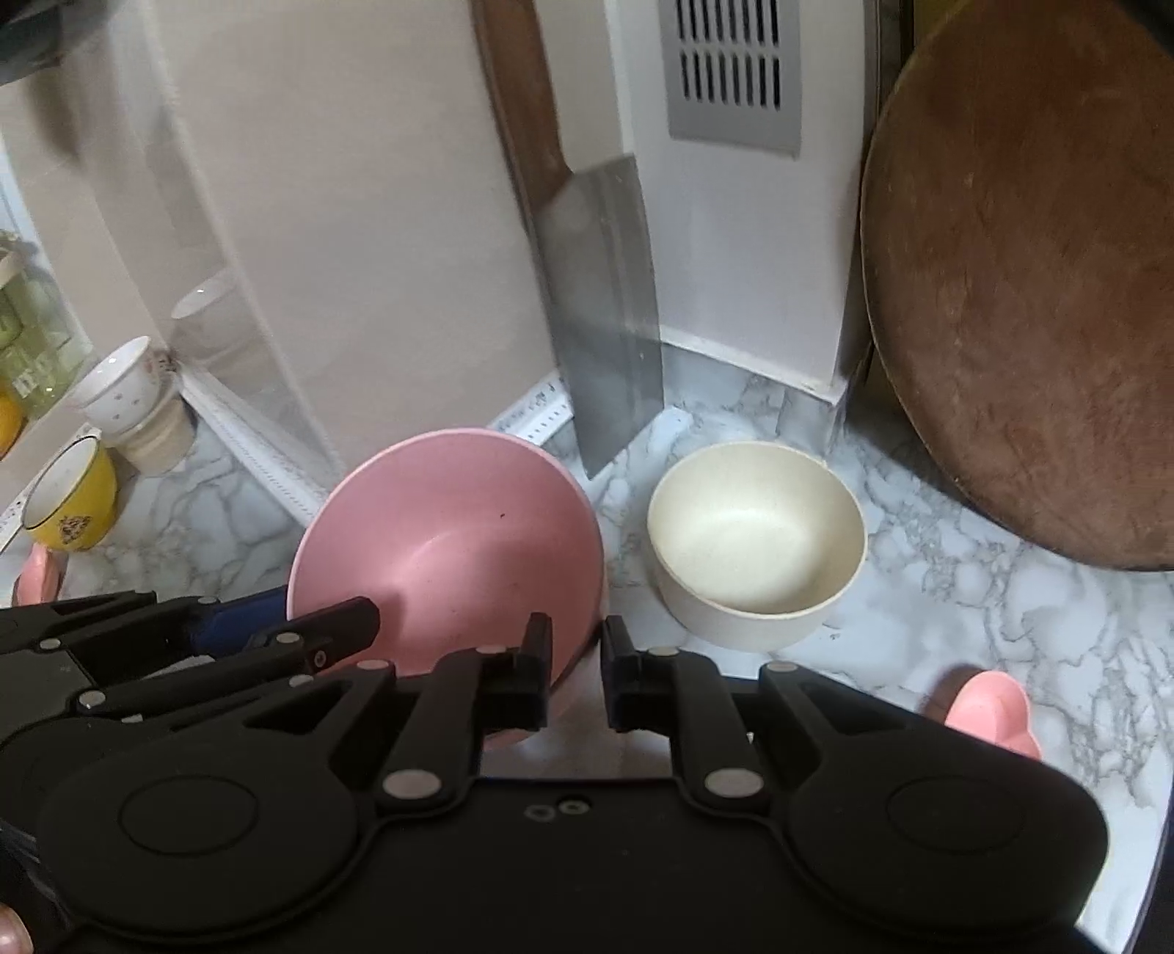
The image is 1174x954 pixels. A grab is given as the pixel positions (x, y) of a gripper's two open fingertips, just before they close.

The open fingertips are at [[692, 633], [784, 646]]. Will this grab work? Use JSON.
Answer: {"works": false, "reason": "too_narrow"}

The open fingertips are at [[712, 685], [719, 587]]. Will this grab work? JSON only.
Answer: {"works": true}

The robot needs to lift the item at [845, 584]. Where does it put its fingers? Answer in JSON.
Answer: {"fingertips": [[619, 540], [696, 546]]}

